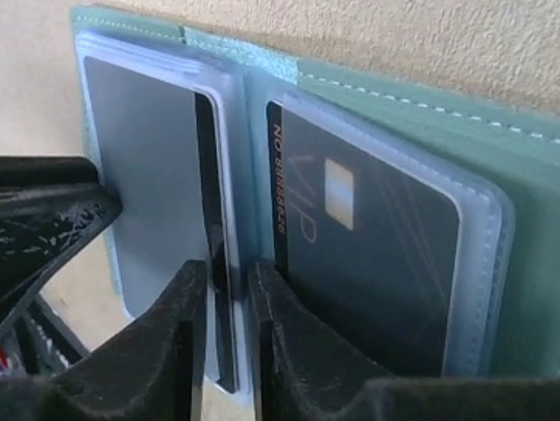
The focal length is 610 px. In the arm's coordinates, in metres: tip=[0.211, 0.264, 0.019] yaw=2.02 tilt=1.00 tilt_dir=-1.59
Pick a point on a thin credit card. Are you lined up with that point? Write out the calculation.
Thin credit card: pixel (364, 234)
Where the gripper would land if lowered vertically: (226, 272)
Gap right in the picture ≈ 0.042 m
Gap up in the picture ≈ 0.031 m
Picture right, in the arm's axes = (cos(yaw), sin(yaw)) = (cos(2.02), sin(2.02)) = (-0.434, 0.901)
Picture up, in the arm's axes = (-sin(yaw), cos(yaw)) = (-0.901, -0.434)
Move = gap right × picture right + gap up × picture up = 0.042 × (-0.434, 0.901) + 0.031 × (-0.901, -0.434) = (-0.046, 0.024) m
Goal = tip + move = (0.211, 0.264) + (-0.046, 0.024) = (0.165, 0.288) m
Length of the move = √((-0.046)² + 0.024²) = 0.052 m
Lined up (within 0.02 m)? 0.052 ≥ 0.02, so no
